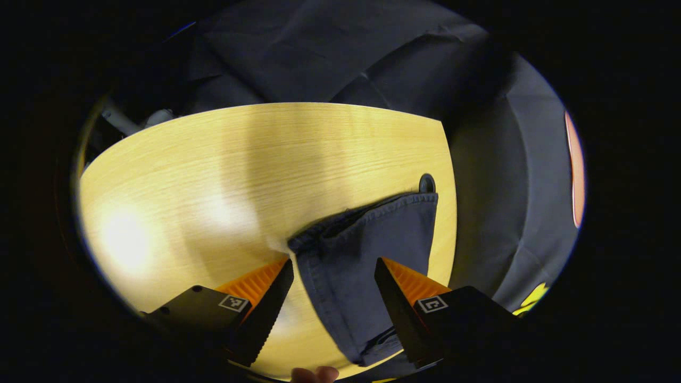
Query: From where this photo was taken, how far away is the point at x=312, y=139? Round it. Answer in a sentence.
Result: Its depth is about 0.15 metres.
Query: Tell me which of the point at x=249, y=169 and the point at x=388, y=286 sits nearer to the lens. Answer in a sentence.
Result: Pretty sure it's the point at x=388, y=286.
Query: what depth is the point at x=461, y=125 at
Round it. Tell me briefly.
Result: 0.29 metres.
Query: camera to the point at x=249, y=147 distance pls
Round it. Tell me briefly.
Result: 0.13 metres, roughly.
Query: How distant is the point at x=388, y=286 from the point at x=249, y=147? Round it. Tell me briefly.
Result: Roughly 0.17 metres in a straight line.
